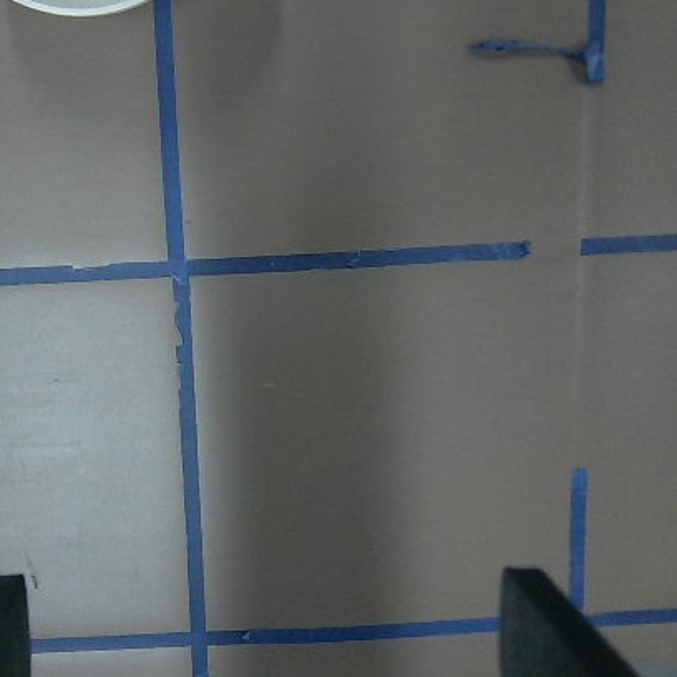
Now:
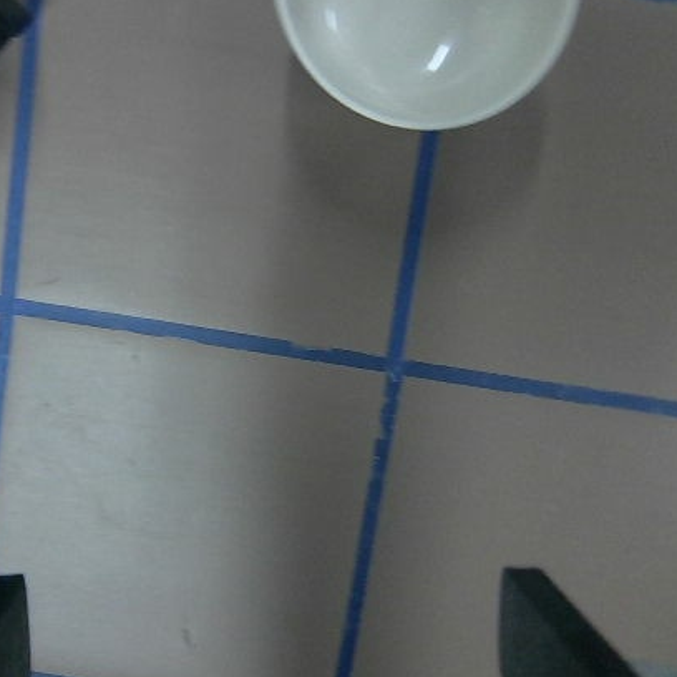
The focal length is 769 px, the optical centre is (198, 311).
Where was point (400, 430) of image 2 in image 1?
[201, 333]
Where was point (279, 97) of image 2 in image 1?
out of view
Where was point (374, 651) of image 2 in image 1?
[227, 560]
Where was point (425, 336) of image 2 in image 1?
[203, 231]
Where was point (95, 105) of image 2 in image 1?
out of view
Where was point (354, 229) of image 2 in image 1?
[105, 138]
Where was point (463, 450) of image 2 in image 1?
[269, 340]
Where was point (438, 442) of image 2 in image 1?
[242, 336]
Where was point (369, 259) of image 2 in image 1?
[127, 166]
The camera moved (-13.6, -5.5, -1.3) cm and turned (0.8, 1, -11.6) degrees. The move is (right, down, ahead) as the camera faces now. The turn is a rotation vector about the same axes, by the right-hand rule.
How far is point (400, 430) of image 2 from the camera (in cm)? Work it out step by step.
Same point in image 1: (201, 333)
Lens distortion: small
Corrected for the turn = (201, 333) rotated by (-0.8, -1, 11.6) degrees = (182, 342)
Shift in x = 182 − 400 = -218 px
Pixels from centre = 182 − 198 = -16 px
Depth = (focal length × move right − pixels from centre × move ahead) / shift = (769 × (-13.6) − (-16) × (-1.3)) / (-218) = (-10458.4 − 20.8) / (-218) = -10479.2 / (-218) = 48.1 cm
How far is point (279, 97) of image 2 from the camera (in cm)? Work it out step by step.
Same point in image 1: out of view, so can't triangulate
Estimated depth ≈ 45.5 cm
